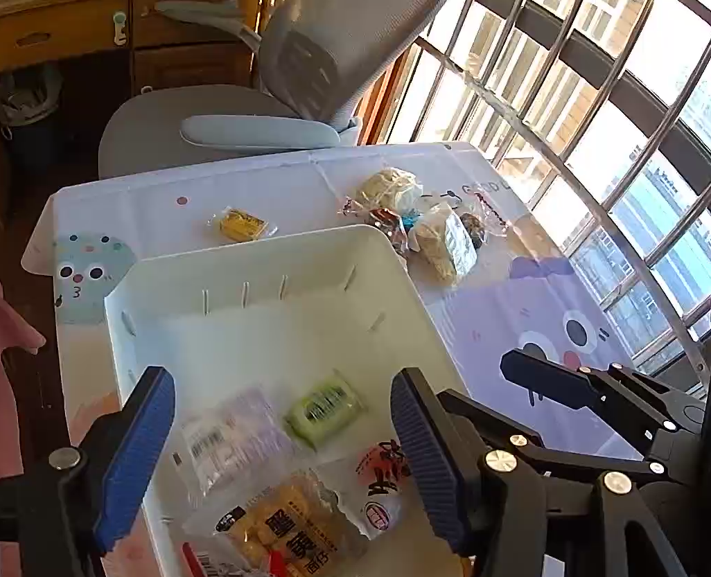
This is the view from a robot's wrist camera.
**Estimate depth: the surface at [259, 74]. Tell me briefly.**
I'd say 96cm.

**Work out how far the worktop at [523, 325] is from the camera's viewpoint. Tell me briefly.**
Looks like 50cm.

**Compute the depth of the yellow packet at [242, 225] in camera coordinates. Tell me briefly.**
It's roughly 44cm from the lens.

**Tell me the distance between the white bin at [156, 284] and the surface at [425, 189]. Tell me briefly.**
It's about 40cm.

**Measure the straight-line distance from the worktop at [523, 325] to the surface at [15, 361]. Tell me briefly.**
About 87cm, straight-line.

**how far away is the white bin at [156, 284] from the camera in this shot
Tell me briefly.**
Maybe 32cm.

